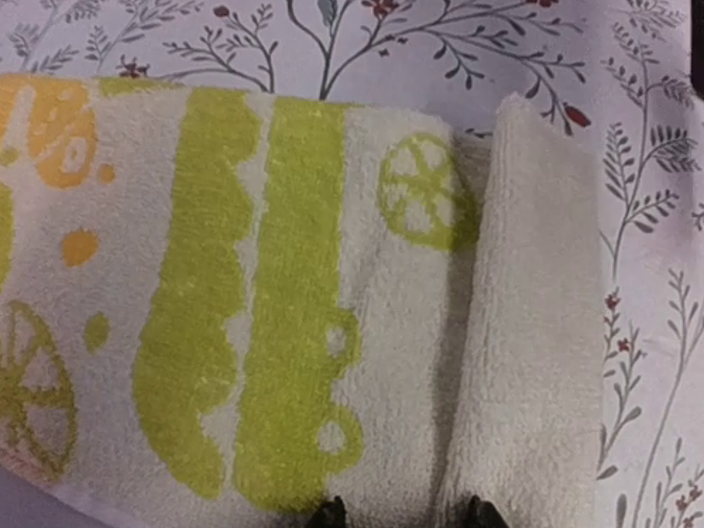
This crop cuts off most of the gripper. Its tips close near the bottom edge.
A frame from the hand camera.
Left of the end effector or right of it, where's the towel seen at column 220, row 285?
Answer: left
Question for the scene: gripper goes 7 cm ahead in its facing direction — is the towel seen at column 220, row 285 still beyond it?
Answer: no
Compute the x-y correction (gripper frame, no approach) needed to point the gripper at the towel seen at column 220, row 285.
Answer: left by 4.4 cm and up by 3.9 cm
